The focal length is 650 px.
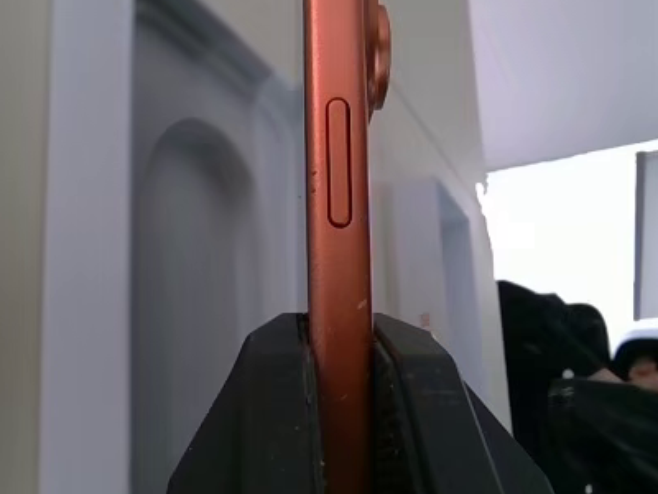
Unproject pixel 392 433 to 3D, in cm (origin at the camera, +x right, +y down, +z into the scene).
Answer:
(0.7, 2.0, 7.1)

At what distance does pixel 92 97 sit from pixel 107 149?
0.043ft

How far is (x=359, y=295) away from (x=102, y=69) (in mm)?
83

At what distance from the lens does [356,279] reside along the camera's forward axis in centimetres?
8.5

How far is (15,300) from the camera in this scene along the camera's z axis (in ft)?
0.409

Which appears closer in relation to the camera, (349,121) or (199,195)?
(349,121)

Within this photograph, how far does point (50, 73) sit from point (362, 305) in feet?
0.323

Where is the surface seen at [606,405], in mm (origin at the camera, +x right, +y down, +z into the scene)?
(72, 42, 173)

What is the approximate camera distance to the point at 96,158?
0.130m

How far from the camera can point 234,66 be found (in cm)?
20.9

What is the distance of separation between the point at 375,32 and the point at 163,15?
98mm

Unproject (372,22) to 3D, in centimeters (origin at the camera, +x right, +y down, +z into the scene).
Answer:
(0.6, -3.2, 9.4)

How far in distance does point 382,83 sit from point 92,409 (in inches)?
3.14

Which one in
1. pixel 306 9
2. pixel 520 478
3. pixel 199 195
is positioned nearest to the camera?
pixel 520 478

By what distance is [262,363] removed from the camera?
0.077 meters

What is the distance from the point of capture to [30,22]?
141 millimetres

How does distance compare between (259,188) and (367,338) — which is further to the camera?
(259,188)

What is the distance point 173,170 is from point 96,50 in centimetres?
4.6

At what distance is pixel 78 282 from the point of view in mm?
127

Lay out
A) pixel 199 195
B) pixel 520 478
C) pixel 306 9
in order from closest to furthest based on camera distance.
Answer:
pixel 520 478, pixel 306 9, pixel 199 195

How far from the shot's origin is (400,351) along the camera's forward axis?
0.080 metres

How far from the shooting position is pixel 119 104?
129 mm

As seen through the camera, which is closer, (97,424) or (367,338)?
(367,338)
